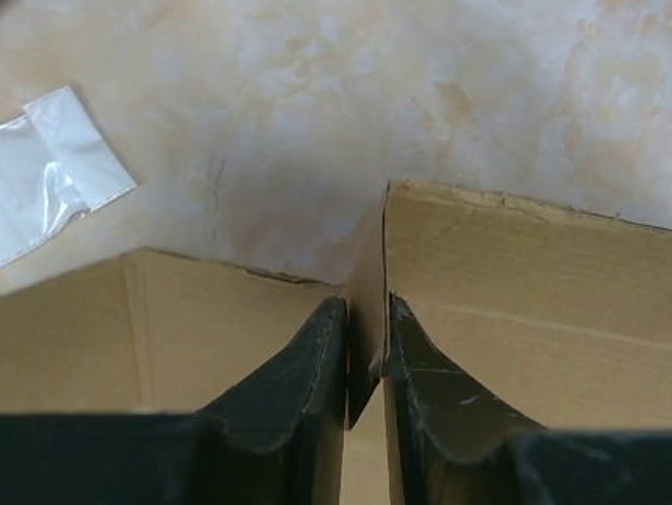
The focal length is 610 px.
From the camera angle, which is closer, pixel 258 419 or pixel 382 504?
pixel 258 419

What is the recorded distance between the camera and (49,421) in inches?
1.41

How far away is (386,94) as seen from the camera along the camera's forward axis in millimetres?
272

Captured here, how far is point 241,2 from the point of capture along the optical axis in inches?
10.62

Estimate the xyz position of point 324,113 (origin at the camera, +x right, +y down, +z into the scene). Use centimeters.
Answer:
(-0.5, -6.1, 26.8)

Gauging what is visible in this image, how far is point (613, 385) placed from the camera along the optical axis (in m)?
0.152

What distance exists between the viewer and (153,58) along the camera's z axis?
0.862 ft

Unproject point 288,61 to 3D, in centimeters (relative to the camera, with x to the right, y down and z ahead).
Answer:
(-2.1, -8.5, 26.9)

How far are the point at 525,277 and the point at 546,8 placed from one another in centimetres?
20.7

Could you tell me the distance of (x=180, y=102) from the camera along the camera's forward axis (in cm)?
26.2

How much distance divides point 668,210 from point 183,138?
8.84 inches

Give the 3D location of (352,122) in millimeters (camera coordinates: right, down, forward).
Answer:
(7, -57, 269)

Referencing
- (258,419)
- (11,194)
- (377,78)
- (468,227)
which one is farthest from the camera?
(377,78)

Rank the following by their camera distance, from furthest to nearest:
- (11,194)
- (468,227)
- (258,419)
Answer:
1. (11,194)
2. (468,227)
3. (258,419)

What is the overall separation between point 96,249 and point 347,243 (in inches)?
4.07

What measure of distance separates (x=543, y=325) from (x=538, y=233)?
3.0 cm

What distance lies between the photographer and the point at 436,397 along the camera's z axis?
0.085 meters

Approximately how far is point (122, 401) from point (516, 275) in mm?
172

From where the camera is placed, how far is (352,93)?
271mm

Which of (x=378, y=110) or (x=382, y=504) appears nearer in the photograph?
(x=382, y=504)

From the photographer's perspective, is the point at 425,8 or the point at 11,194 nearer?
the point at 11,194

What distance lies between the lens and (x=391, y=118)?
271mm

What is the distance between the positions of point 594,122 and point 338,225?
13.2 centimetres
